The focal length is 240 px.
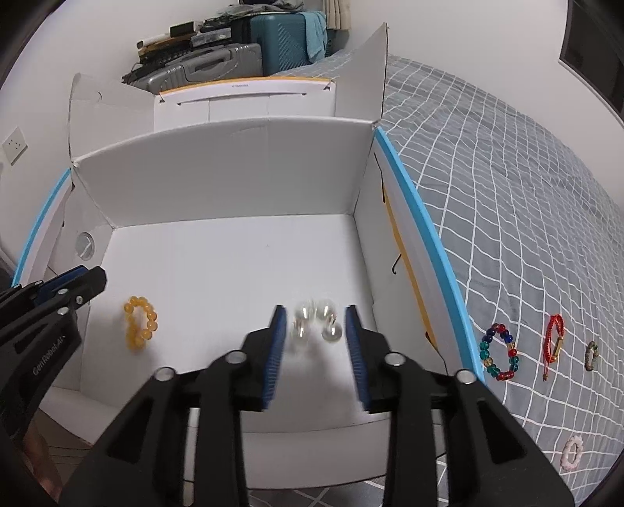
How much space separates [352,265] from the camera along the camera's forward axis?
9.50 inches

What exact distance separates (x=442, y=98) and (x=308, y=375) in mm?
874

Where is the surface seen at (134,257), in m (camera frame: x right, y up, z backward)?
(-0.218, -0.004, -0.224)

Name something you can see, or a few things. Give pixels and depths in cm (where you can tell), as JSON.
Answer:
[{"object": "small dark green bracelet", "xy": [591, 355]}, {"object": "pale pink bracelet", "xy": [571, 450]}, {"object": "clear glass-bead bracelet", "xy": [316, 323]}, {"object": "red cord bracelet", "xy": [553, 339]}, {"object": "multicoloured bead bracelet", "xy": [499, 351]}, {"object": "grey checked bedcover", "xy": [507, 194], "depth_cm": 36.7}]

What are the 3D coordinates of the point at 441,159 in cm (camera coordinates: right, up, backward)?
(23.6, 18.3, -39.4)

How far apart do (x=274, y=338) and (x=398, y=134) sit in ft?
1.593

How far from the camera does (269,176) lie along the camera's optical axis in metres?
0.223

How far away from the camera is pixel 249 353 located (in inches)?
2.90

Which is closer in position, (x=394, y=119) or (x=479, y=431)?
(x=479, y=431)

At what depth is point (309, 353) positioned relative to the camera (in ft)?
0.624

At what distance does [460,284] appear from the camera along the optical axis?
0.230 meters

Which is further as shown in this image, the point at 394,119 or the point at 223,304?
the point at 394,119

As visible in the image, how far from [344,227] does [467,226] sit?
0.174m

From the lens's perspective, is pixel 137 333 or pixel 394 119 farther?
pixel 394 119

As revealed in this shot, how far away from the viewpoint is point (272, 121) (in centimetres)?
17.5

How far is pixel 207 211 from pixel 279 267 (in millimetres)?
108

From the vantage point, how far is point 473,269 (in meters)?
0.244

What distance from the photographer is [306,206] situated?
0.263 m
